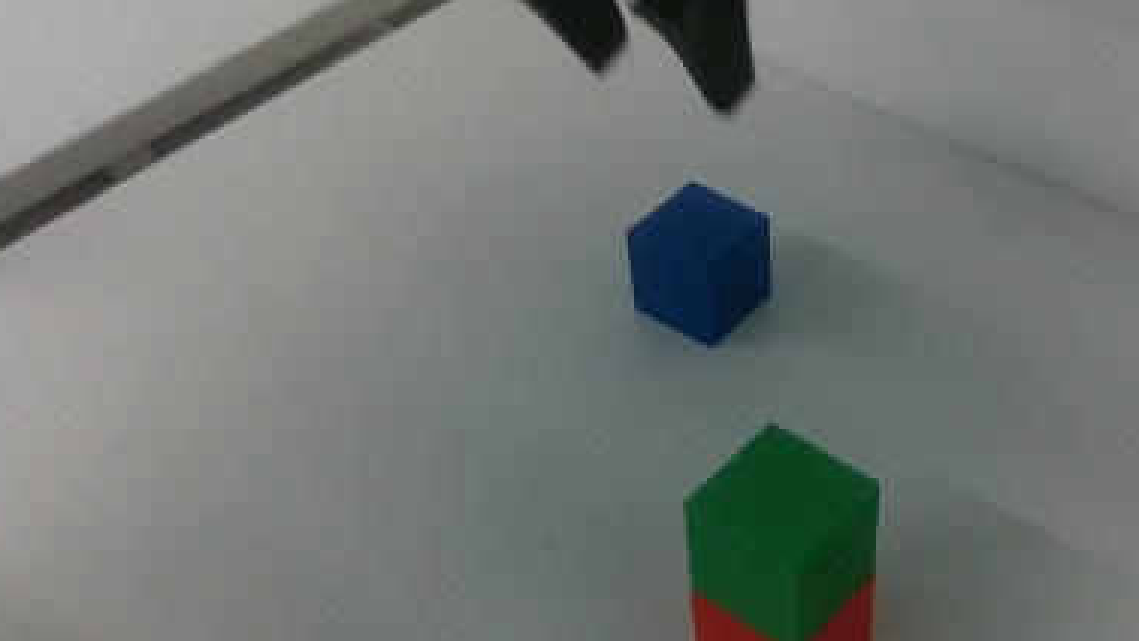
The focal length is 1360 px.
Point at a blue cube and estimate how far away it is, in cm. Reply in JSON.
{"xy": [702, 237], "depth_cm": 65.3}
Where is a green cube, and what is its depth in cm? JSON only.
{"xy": [780, 515], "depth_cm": 46.5}
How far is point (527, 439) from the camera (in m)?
0.63
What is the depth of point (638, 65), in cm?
85.2
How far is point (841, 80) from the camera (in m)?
0.82
